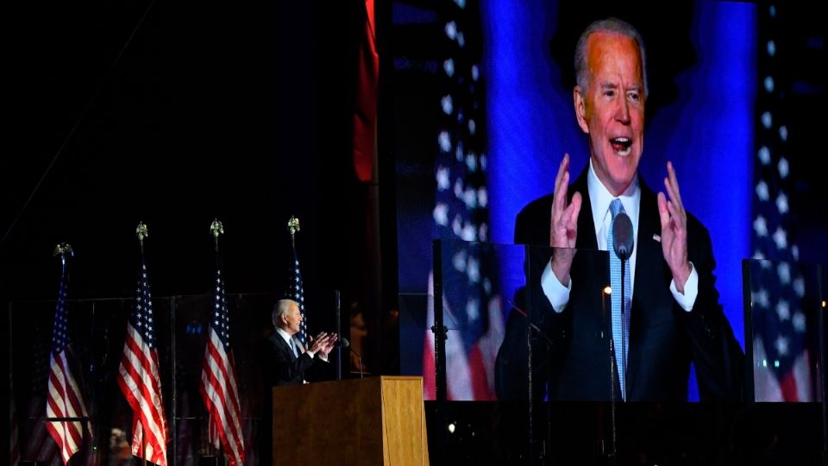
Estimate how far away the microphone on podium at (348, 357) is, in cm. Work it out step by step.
Endpoints: (341, 335), (341, 378)
Actual span: about 25.2 cm
Span in pixels = 378 - 335 = 43 px
Focal length: about 2740 px
Distance = focal length * actual span / span in pixels = 2740 * 25.2 / 43 = 1605.8 cm
